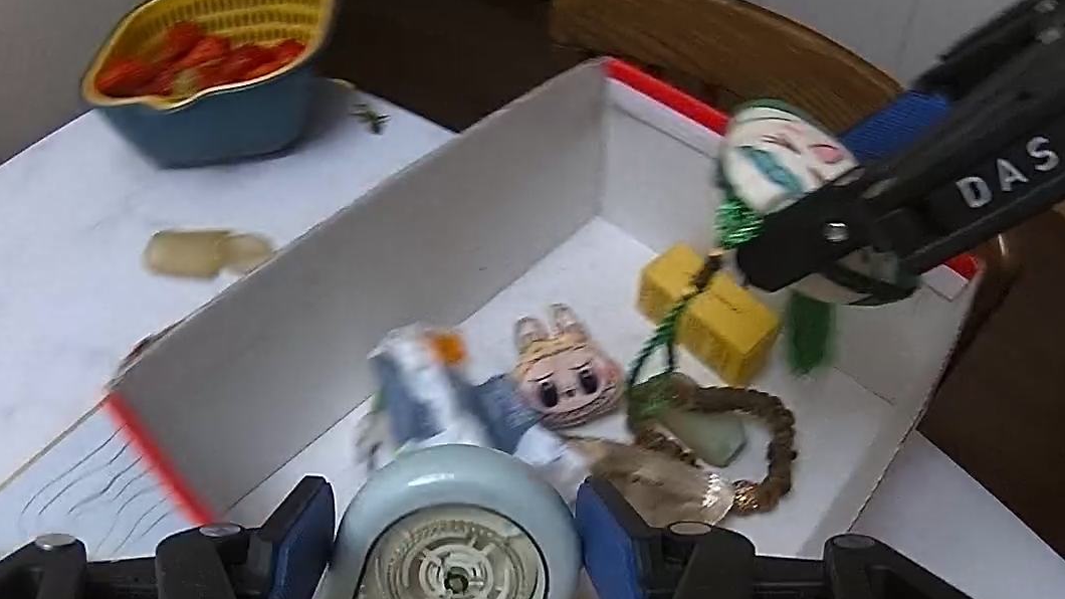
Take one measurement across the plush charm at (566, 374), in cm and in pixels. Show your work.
Physical span ≈ 5.6 cm
Edge pixels: (528, 317), (594, 416)
Span in pixels = √((594 - 528)² + (416 - 317)²) = 119 px
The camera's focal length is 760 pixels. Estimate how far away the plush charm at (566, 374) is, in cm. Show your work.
Depth = focal length × physical span / span in pixels = 760 × 5.6 / 119 = 35.8 cm
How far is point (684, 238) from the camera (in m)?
0.393
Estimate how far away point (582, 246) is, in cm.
42.2
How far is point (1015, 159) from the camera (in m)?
0.106
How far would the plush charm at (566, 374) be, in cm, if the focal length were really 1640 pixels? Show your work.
Depth = focal length × physical span / span in pixels = 1640 × 5.6 / 119 = 77.2 cm
